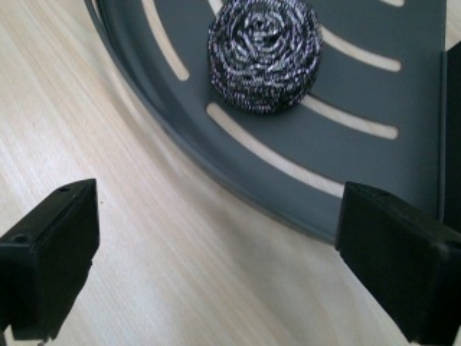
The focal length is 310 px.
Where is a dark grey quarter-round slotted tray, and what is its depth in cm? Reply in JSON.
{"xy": [357, 157], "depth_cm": 17.6}
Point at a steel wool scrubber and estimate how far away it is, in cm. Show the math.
Pixel: (264, 55)
Endpoints: (208, 56), (319, 56)
Apparent size = 319 - 208 = 111 px
Real size ≈ 5.4 cm
Depth = focal length × real size / apparent size = 310 × 5.4 / 111 = 15.1 cm
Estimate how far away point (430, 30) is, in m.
0.18
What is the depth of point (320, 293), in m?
0.17
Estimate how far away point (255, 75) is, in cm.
14.8
